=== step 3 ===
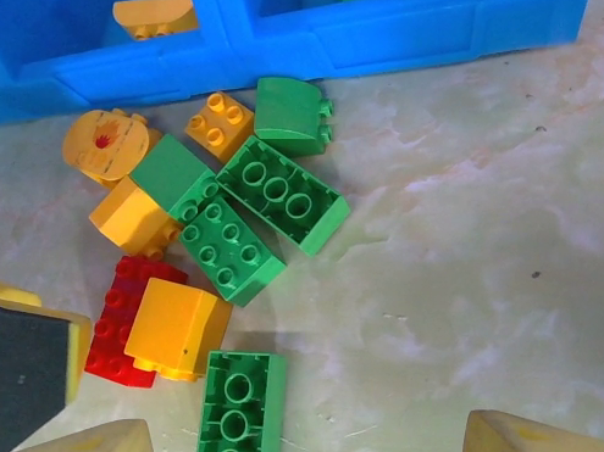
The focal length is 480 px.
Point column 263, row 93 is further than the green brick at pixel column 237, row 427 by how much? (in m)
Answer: 0.041 m
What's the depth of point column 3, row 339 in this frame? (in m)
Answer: 0.154 m
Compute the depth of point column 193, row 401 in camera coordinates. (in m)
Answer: 0.234 m
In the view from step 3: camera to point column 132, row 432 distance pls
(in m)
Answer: 0.083 m
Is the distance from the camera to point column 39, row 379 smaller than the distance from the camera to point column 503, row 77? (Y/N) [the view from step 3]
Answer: Y
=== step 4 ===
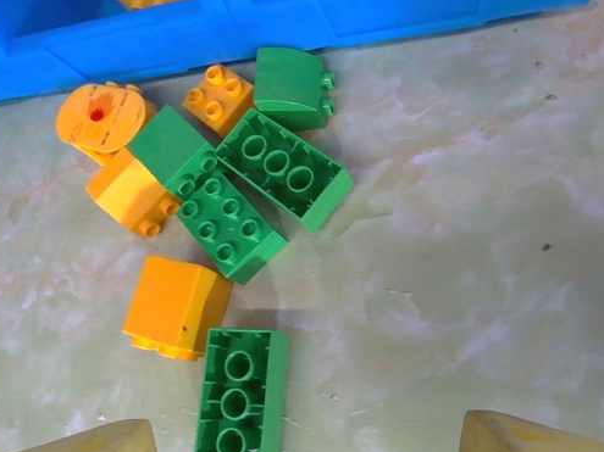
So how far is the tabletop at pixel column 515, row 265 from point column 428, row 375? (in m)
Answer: 0.060 m
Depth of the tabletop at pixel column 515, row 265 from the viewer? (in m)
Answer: 0.200 m
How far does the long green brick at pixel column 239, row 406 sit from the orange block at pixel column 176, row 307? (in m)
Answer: 0.052 m
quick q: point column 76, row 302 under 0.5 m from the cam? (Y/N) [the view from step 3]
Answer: Y
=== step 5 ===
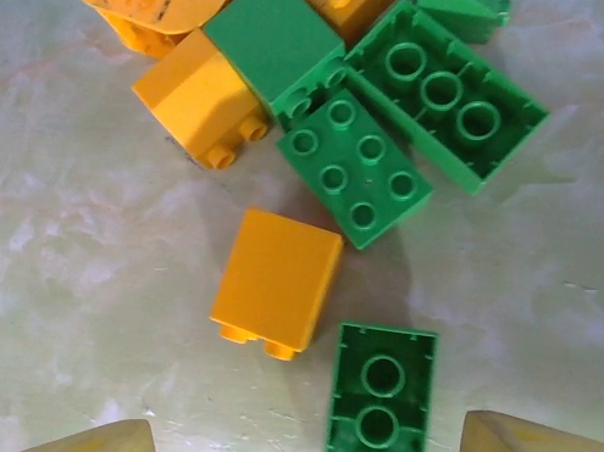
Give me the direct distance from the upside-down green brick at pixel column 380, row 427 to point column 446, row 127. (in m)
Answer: 0.102 m
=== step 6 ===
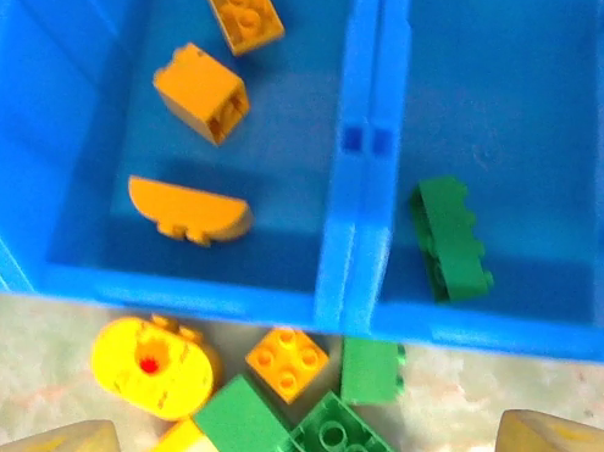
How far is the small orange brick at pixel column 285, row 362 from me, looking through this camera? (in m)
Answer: 0.241 m
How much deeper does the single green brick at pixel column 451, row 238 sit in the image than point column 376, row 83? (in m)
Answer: 0.064 m
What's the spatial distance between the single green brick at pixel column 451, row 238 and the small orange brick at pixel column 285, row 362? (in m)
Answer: 0.104 m
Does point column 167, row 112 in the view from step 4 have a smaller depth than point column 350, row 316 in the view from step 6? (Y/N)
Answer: N
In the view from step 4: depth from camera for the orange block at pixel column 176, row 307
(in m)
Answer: 0.209 m
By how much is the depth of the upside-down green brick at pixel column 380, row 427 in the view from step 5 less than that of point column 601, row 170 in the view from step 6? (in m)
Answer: 0.122 m
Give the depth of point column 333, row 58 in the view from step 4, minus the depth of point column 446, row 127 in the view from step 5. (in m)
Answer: 0.104 m
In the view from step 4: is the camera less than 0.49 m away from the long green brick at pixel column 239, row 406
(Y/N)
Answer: Y
